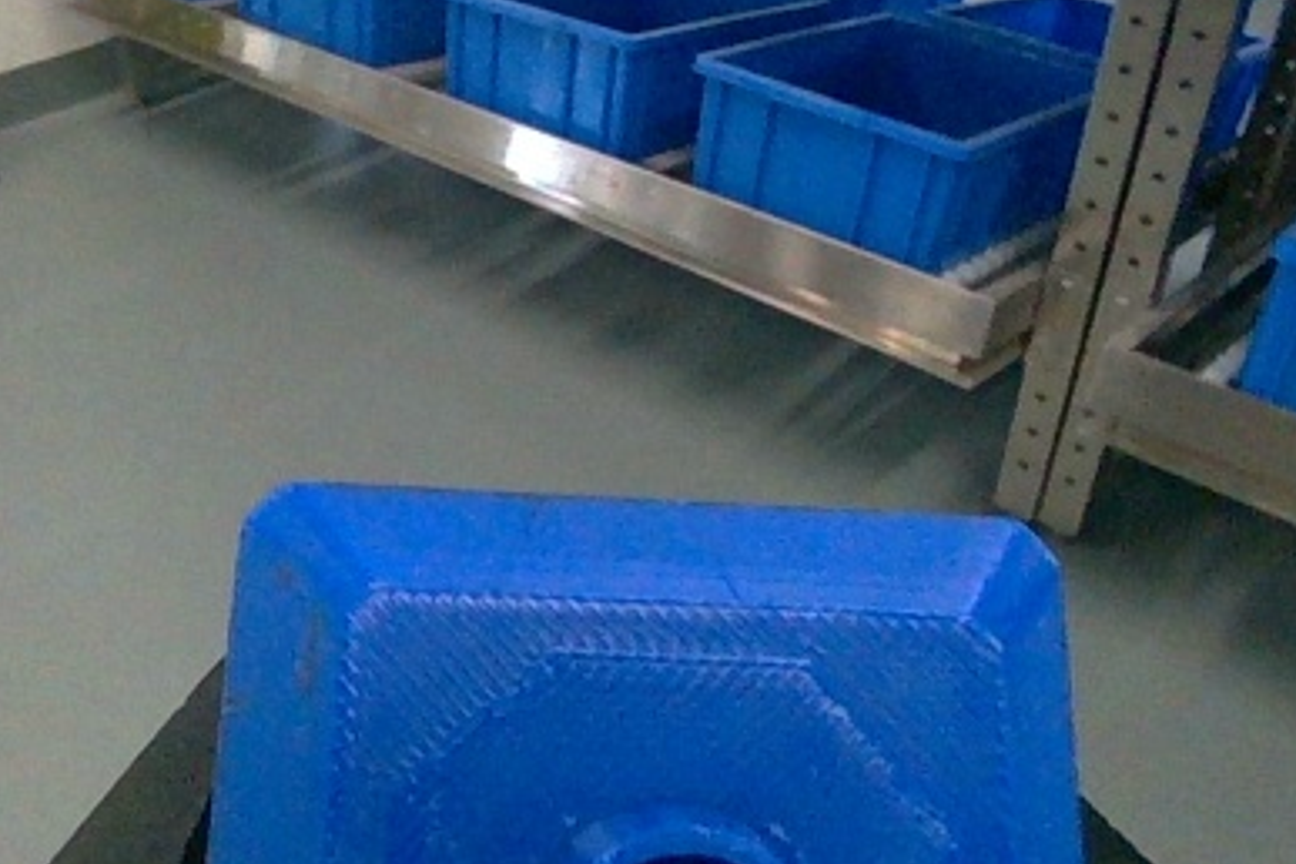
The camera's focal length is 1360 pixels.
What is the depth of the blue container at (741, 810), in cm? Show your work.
Actual size ≈ 4.4 cm
Opposite edges: (216, 810), (1076, 810)
Size in the image = 1076 - 216 = 860 px
Depth = focal length * actual size / size in the image = 1360 * 4.4 / 860 = 7.0 cm
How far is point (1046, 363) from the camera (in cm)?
153.0
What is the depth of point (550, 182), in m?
1.807
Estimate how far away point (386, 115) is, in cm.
201.3
